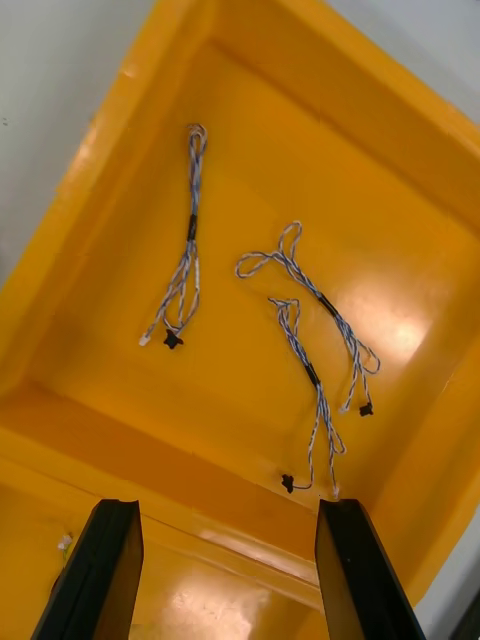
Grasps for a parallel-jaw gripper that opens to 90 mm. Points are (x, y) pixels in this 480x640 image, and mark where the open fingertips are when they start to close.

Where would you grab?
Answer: [[150, 352], [194, 322]]

